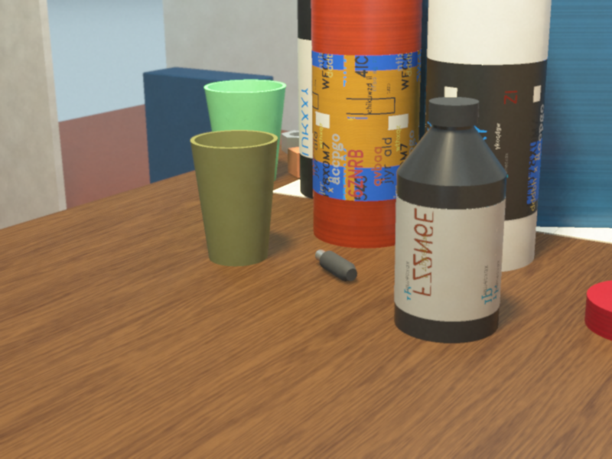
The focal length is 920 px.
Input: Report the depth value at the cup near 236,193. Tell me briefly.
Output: I'd say 68.4 centimetres.
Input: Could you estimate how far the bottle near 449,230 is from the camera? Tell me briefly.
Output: Looks like 54.8 centimetres.
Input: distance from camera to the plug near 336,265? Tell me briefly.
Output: Depth: 67.3 centimetres.
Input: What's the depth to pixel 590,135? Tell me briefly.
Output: About 76.1 centimetres.
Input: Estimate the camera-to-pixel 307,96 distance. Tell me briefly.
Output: Looks like 85.7 centimetres.
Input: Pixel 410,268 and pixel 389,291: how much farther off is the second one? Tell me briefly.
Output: Pixel 389,291 is farther by 8.6 centimetres.
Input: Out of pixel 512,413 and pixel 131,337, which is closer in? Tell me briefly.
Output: Should be pixel 512,413.
